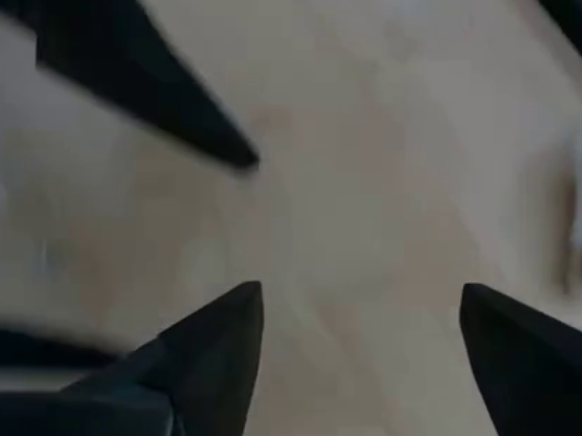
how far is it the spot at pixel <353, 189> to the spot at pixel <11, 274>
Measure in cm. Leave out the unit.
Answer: 15.3
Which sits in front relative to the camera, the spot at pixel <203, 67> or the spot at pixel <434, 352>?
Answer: spot at pixel <434, 352>
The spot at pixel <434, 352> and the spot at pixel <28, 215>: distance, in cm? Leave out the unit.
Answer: 18.8
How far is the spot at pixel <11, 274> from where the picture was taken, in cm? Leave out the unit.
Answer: 19.4
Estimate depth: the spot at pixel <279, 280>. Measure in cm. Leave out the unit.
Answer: 20.6
